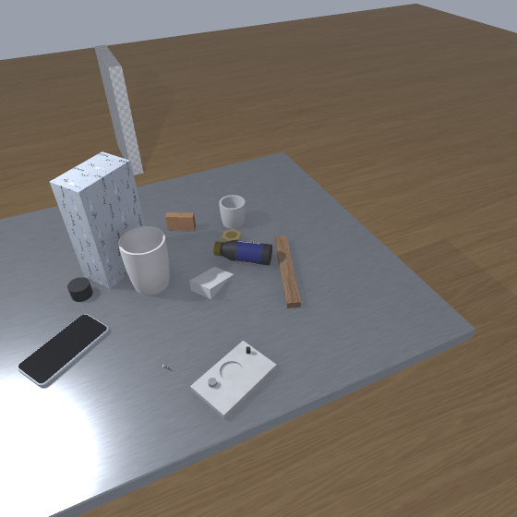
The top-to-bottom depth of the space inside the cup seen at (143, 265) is 0.11 m.
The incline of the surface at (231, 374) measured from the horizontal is 1 degree.
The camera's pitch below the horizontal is 41 degrees.
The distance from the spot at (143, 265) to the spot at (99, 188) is 0.15 m.
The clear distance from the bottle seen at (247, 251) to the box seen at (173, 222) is 0.09 m.
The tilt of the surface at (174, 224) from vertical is 0 degrees.
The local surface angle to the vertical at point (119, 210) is 0 degrees.
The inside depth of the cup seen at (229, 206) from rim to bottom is 0.05 m.
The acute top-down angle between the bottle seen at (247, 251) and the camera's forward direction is 78 degrees.
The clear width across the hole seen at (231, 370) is 0.04 m.
